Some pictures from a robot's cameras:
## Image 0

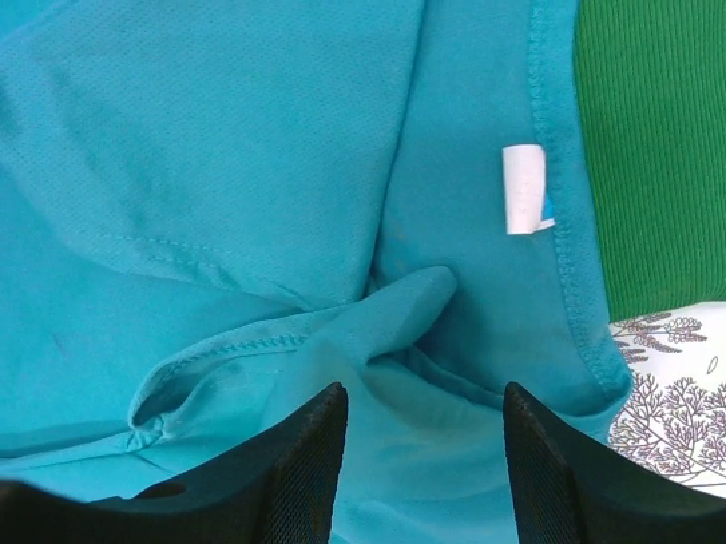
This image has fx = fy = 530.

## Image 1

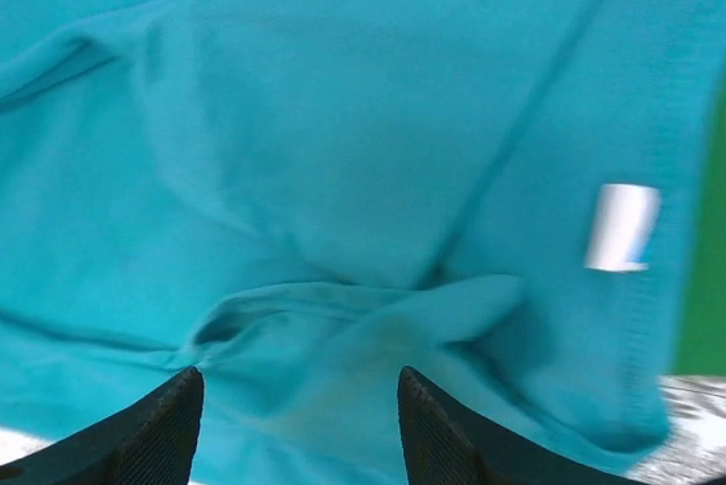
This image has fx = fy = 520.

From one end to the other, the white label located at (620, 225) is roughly 28 mm.
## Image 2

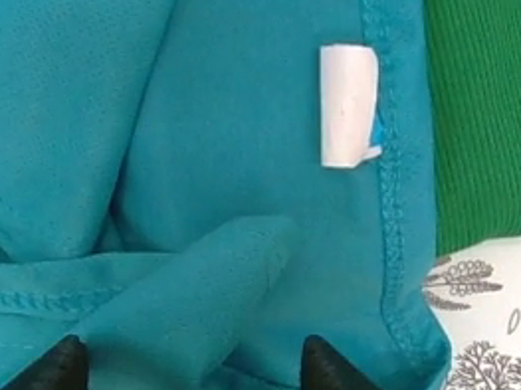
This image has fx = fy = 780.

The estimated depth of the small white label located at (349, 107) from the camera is 167 mm.
